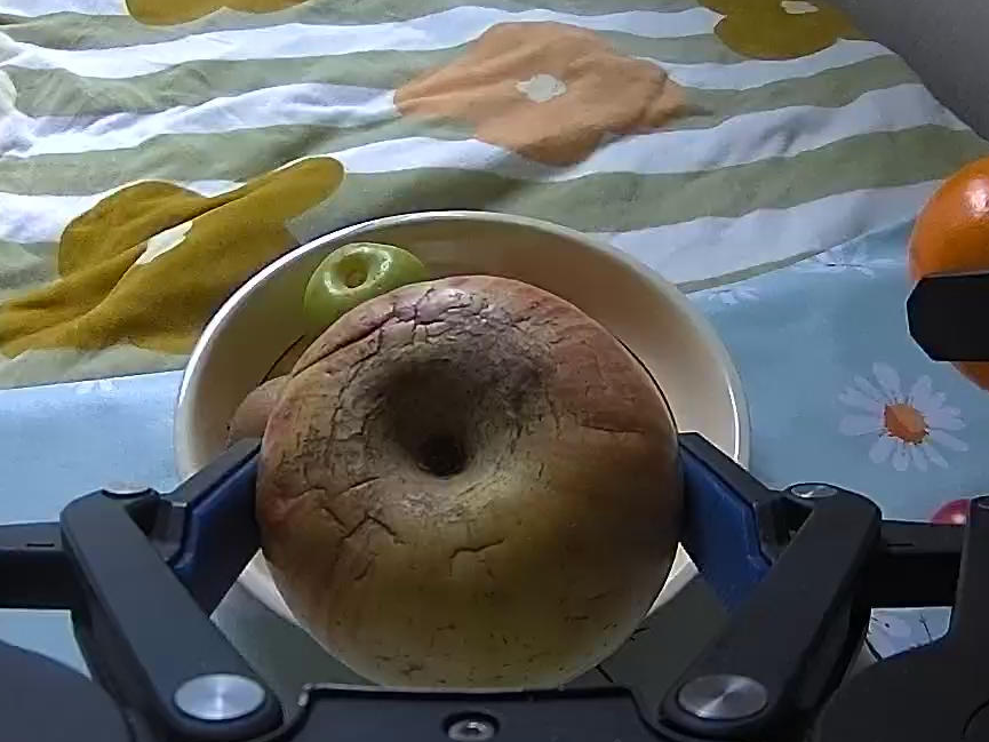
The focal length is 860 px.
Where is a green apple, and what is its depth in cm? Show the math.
Location: (367, 268)
Edges: (303, 302), (408, 251)
Size in pixels = sqrt((408 - 303)^2 + (302 - 251)^2) = 117 px
True size: about 4.3 cm
Distance = focal length * true size / size in pixels = 860 * 4.3 / 117 = 31.6 cm
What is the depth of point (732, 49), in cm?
94.7
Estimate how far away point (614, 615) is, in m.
0.11
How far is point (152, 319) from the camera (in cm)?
59.2
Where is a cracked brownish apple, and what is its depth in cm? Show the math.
Location: (469, 475)
Edges: (259, 477), (680, 486)
Size in pixels = sqrt((680 - 259)^2 + (486 - 477)^2) = 421 px
True size: about 6.2 cm
Distance = focal length * true size / size in pixels = 860 * 6.2 / 421 = 12.7 cm
